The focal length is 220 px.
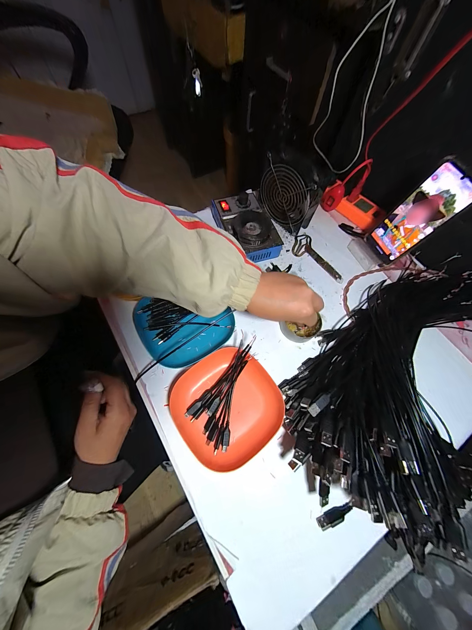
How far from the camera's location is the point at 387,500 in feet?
0.75

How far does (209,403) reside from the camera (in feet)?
1.03

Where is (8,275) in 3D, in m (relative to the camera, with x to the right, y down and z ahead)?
(-0.204, -0.035, 0.196)

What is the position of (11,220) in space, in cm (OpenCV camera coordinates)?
(-18.9, -8.0, 18.4)

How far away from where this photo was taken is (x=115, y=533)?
0.27 metres

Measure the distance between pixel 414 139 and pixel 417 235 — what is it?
170 millimetres

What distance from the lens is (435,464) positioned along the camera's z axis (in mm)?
253

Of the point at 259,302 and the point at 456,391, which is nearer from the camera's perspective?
the point at 259,302

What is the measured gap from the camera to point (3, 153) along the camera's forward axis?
183 millimetres

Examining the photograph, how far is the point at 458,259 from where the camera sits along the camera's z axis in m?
0.41

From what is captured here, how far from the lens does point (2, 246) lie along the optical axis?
0.19 meters

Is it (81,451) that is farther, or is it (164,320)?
(164,320)

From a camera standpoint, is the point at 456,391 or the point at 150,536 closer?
the point at 456,391

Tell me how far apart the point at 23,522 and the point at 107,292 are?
0.699 ft

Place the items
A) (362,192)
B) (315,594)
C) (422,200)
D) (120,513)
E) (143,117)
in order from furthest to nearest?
1. (143,117)
2. (362,192)
3. (422,200)
4. (120,513)
5. (315,594)

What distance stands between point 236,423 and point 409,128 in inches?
22.23

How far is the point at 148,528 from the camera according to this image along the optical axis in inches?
25.24

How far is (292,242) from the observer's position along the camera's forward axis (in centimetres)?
46.3

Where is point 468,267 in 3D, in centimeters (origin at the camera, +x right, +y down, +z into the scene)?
(43.1, -8.8, 40.5)

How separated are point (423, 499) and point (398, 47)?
0.64m

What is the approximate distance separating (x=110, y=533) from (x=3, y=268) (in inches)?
12.66

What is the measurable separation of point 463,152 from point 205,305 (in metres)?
0.48

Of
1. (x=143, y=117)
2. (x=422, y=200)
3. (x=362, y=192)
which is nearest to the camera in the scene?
(x=422, y=200)
